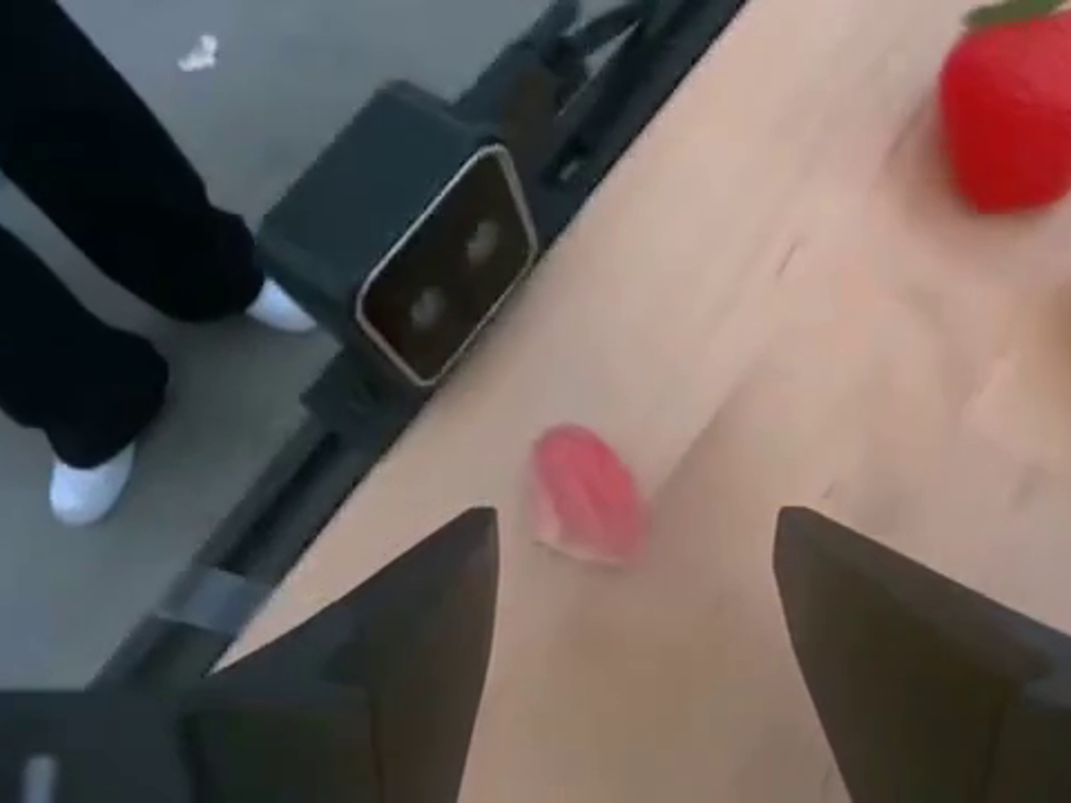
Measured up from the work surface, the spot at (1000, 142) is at 0.8 inches.
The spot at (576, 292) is 0.0 inches above the work surface.
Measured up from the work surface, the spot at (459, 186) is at 2.0 inches.
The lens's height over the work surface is 6.4 inches.
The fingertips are 2.0 inches off the work surface.
